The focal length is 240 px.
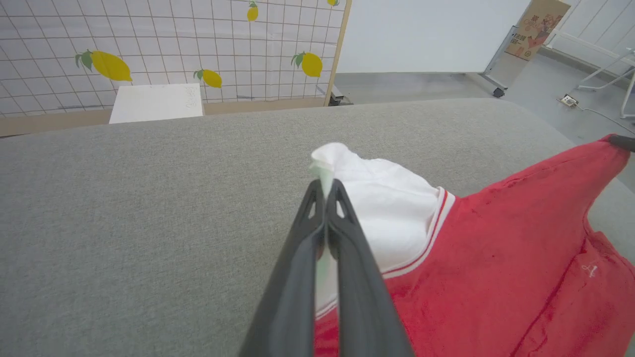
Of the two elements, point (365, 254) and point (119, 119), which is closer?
point (365, 254)

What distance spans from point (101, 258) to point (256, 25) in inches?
27.74

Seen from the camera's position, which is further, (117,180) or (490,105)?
(490,105)

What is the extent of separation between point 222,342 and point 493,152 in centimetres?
45.6

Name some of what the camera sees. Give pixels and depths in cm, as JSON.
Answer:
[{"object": "white box", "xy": [156, 102], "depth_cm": 67.2}, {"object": "wheeled stand", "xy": [495, 84], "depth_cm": 141.5}, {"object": "tiled lemon-print wall", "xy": [173, 44], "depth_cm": 65.8}]

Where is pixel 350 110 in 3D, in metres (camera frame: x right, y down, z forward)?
(0.061, -0.105, 0.427)

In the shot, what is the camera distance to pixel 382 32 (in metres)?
1.05

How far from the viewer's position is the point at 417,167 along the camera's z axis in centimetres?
33.4

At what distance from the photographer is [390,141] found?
0.36 meters

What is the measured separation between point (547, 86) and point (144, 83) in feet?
8.52

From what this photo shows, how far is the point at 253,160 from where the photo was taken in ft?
0.96

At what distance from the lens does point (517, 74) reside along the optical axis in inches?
72.60

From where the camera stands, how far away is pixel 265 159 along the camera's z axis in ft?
0.97

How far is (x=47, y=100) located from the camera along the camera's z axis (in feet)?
2.09

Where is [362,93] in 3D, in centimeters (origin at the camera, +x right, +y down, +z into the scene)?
(22.6, -37.5, 119.1)

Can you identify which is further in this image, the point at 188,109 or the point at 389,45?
the point at 389,45

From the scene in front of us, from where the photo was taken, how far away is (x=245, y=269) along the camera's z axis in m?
0.21

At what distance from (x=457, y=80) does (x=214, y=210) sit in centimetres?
172.9
